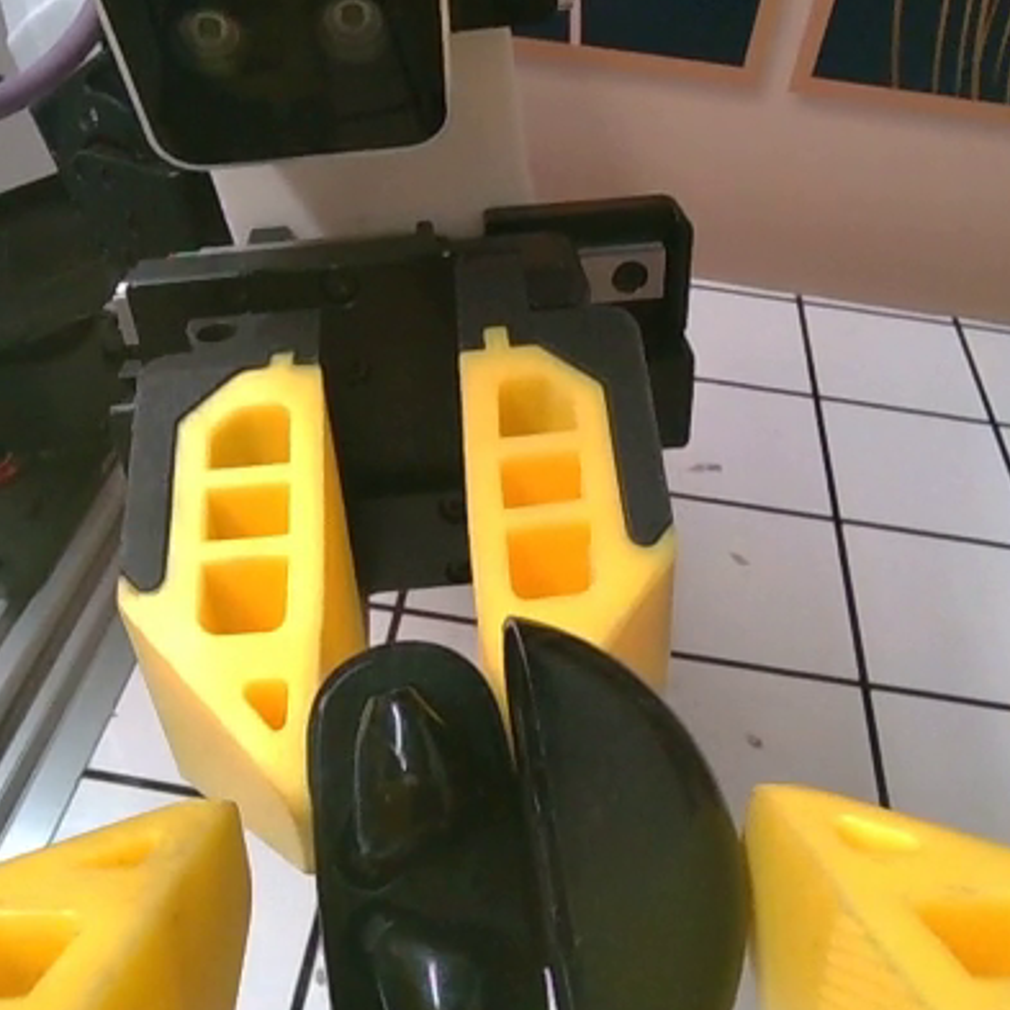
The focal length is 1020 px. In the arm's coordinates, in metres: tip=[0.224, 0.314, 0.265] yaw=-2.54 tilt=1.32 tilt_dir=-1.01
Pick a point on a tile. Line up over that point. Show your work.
Tile: pixel (962, 618)
Where the gripper would land: (489, 847)
Gap right in the picture ≈ 0.253 m
Gap up in the picture ≈ 0.254 m
Picture right, in the arm's axes = (cos(yaw), sin(yaw)) = (cos(-2.54), sin(-2.54)) = (-0.824, -0.566)
Picture up, in the arm's axes = (-sin(yaw), cos(yaw)) = (0.566, -0.824)
Move = gap right × picture right + gap up × picture up = 0.253 × (-0.824, -0.566) + 0.254 × (0.566, -0.824) = (-0.065, -0.352) m
Goal = tip + move = (0.224, 0.314) + (-0.065, -0.352) = (0.159, -0.038) m
Distance to move = √((-0.065)² + (-0.352)²) = 0.358 m
Lined up already (within 0.02 m)? 0.358 ≥ 0.02, so no
